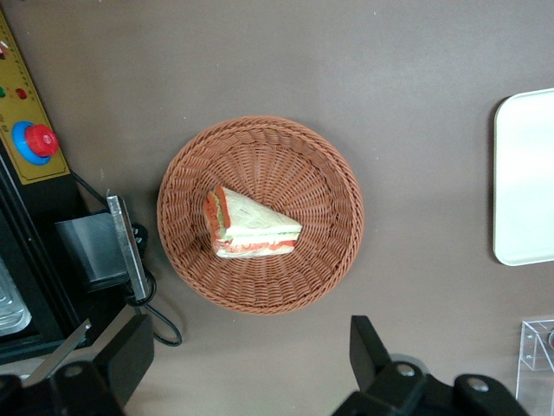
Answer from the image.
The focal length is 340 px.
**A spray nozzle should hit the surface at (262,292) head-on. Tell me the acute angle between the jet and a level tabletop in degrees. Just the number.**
34

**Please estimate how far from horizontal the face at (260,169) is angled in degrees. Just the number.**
6

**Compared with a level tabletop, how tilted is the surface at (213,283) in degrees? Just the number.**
60

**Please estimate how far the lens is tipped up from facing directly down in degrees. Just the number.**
15

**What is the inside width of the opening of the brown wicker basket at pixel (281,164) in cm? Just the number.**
27.5

